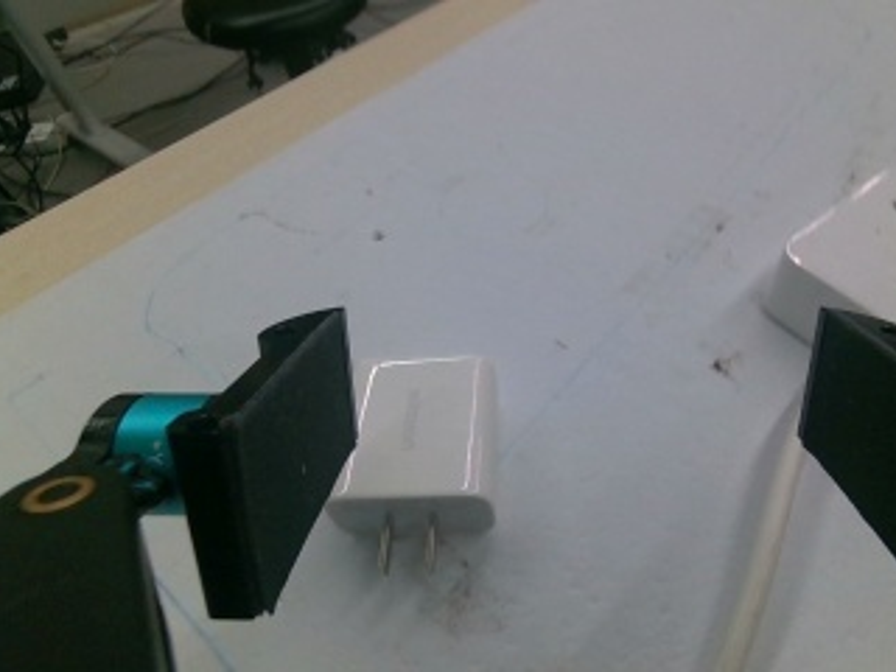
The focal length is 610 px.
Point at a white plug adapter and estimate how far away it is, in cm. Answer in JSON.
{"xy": [424, 443], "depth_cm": 17.4}
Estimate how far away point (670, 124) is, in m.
0.315
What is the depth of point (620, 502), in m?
0.189
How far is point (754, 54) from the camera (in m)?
0.357
